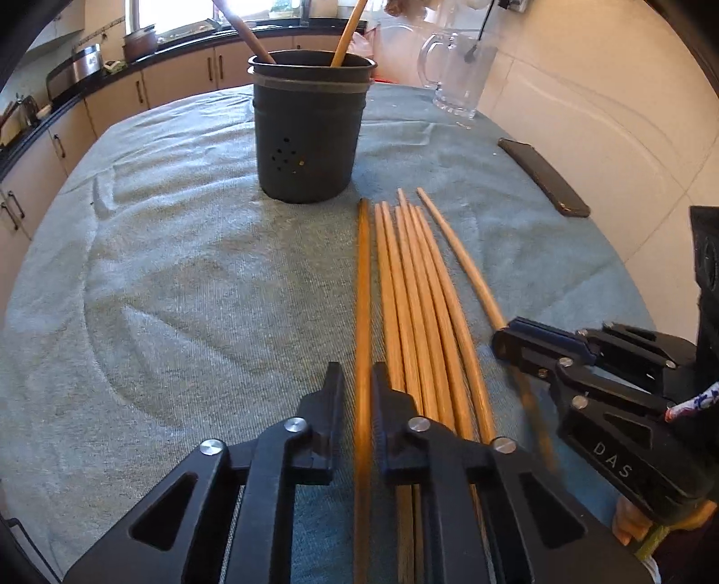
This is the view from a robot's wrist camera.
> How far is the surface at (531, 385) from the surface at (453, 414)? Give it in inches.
A straight line from the surface at (531, 385) to the surface at (453, 414) would be 2.4 in long.
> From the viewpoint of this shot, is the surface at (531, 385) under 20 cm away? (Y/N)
Y
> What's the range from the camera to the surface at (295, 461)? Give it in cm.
From the lens, the surface at (295, 461) is about 7.0 cm away.
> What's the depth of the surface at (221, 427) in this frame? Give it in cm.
In camera coordinates, the surface at (221, 427) has a depth of 10.7 cm.
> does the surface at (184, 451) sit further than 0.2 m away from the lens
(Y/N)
N
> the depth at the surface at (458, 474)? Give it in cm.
The surface at (458, 474) lies at roughly 5.7 cm from the camera.
